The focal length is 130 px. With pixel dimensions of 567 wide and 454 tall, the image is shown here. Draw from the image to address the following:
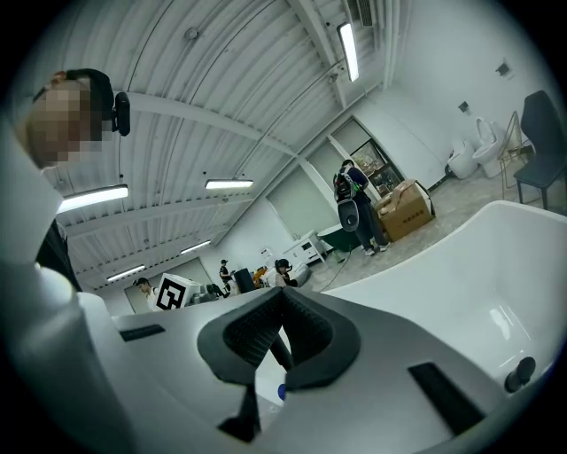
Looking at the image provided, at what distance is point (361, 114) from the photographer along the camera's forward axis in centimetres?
241.2

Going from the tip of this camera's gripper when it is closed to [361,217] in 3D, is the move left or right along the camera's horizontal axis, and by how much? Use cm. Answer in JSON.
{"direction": "right", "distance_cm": 116.8}

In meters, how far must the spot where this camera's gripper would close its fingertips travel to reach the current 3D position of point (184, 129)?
2.125

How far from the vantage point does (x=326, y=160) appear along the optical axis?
3236mm

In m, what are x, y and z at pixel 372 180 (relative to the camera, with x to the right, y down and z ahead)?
(2.166, -1.084, 2.943)

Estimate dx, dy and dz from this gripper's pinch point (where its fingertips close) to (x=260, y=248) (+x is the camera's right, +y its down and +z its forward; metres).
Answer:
(-0.906, 0.825, 4.498)

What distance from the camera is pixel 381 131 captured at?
2.317 meters

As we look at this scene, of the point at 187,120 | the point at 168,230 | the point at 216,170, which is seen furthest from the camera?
the point at 168,230

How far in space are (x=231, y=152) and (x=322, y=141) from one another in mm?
2278

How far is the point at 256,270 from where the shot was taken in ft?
15.784

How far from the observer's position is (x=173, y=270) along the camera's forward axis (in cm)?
382.0

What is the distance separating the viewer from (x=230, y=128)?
5.033 ft

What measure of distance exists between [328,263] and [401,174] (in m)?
2.717

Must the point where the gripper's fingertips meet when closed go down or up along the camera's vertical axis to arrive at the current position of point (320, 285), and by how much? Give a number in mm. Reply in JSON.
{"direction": "down", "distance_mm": 1051}

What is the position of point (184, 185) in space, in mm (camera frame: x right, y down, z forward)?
(-1877, -702, 2093)

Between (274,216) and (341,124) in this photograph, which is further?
(274,216)

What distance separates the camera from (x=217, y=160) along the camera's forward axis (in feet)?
6.972

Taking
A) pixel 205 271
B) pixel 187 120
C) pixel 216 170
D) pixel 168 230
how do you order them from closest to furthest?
pixel 187 120, pixel 216 170, pixel 168 230, pixel 205 271

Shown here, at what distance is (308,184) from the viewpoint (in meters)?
3.539

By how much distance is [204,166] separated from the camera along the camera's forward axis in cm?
204.0

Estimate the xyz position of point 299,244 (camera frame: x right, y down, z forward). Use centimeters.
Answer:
(35.6, 53.1, 341.4)

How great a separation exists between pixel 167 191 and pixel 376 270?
352.4 centimetres

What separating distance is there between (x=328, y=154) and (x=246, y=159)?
2.113 meters

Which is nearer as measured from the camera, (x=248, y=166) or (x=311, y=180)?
(x=248, y=166)

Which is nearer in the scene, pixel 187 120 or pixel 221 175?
pixel 187 120

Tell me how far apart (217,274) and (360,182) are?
5014 millimetres

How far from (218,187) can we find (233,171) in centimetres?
63.7
